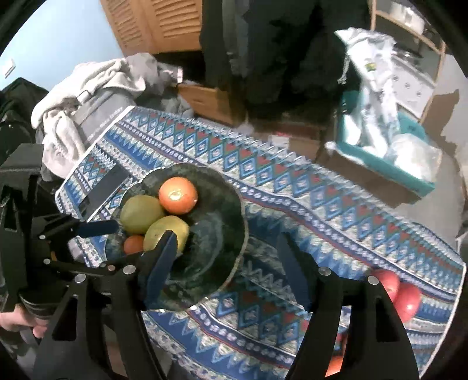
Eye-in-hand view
the large round orange @ (177,193) width estimate (millimeters):
62
depth of the large round orange @ (177,193) (millimeters):
279
